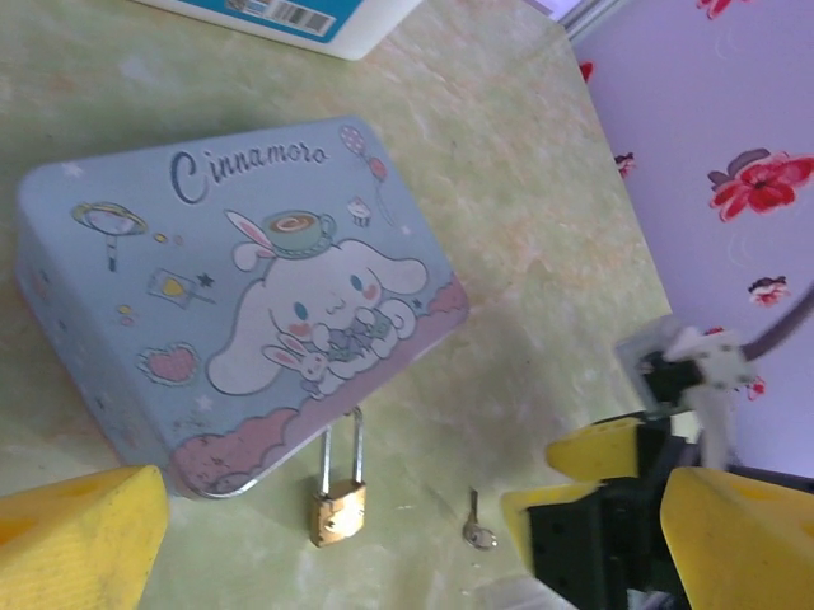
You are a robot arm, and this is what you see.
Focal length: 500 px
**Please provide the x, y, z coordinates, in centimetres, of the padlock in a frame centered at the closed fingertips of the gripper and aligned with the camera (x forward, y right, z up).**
(15.6, -3.6, -7.3)

